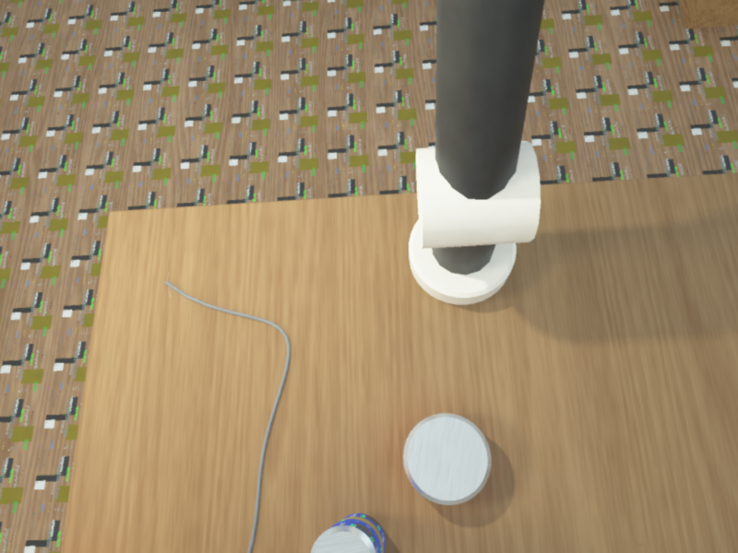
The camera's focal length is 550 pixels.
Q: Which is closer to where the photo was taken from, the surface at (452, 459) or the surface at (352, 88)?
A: The surface at (452, 459)
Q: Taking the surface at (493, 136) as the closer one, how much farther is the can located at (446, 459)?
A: 0.133 m
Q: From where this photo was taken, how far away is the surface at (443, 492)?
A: 0.524 m
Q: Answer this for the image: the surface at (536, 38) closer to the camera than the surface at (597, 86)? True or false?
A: True
